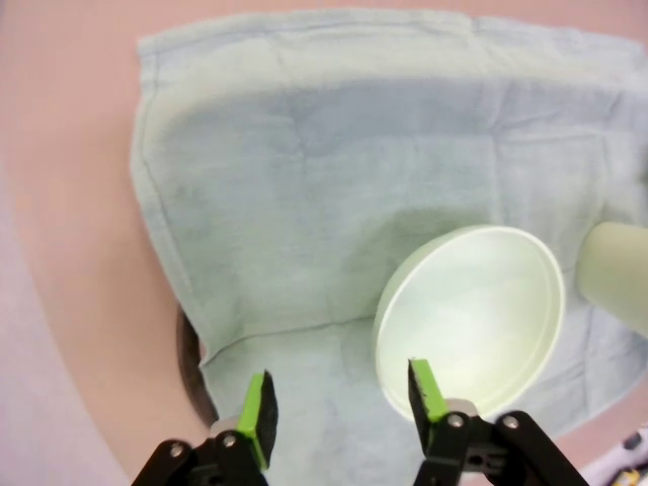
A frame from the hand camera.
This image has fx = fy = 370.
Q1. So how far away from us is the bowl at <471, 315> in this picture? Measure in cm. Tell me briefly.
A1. Around 20.1 centimetres.

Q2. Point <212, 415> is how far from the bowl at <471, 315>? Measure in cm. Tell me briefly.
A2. I'd say 16.0 centimetres.

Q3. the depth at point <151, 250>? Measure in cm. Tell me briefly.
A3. The camera is 19.5 centimetres from point <151, 250>.

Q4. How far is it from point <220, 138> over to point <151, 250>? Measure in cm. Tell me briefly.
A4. I get 7.9 centimetres.

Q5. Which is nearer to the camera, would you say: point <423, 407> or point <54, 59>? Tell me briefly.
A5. Point <423, 407> is in front.

